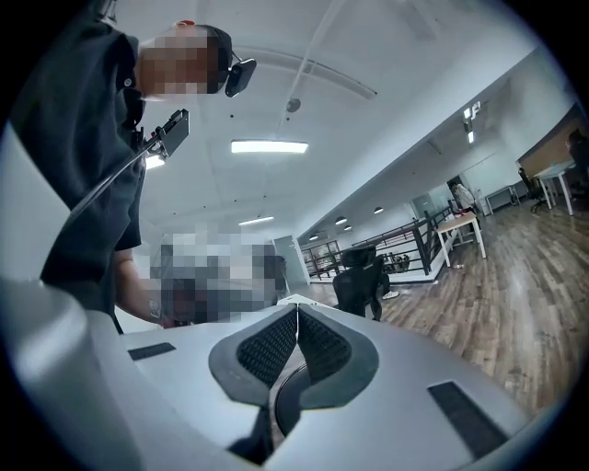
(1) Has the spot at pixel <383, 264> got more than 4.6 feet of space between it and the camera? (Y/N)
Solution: N
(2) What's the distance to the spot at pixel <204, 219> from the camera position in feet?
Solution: The depth is 14.8 feet.
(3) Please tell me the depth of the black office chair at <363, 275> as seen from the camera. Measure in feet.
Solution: Somewhere near 3.1 feet.
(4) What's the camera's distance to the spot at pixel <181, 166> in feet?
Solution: 7.5 feet or so.
